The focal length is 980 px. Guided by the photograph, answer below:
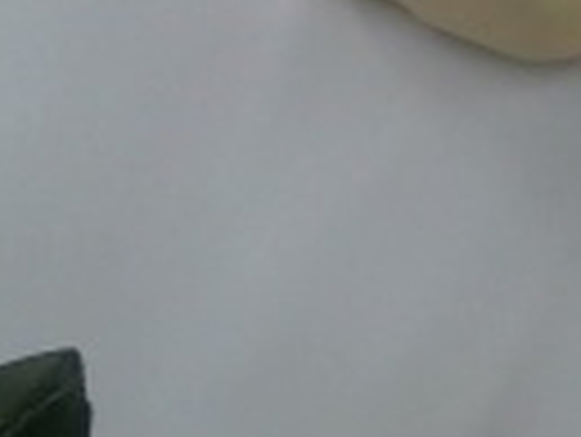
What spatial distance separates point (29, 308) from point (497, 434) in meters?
0.107

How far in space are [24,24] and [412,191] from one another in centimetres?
11.1

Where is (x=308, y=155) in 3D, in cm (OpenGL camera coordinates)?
(0.4, 1.3, -21.9)

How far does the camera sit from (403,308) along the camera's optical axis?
0.198 meters

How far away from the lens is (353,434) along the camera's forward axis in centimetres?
18.9

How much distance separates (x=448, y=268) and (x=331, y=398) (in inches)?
1.41

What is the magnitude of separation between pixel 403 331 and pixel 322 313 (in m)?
0.018

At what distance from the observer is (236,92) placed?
0.231 m

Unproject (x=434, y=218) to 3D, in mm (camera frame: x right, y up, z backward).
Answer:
(30, 0, -204)

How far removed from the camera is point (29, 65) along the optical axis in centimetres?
25.0

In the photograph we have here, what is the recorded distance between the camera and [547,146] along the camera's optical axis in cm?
20.4

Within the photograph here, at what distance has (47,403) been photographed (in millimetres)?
89

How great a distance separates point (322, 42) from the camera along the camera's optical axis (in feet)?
0.755

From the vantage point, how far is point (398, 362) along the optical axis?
19.3 centimetres

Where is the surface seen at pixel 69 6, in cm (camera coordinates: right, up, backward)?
(-5.4, 5.1, -25.5)

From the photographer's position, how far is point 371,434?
7.41 inches

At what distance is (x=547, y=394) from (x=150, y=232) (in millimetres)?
94
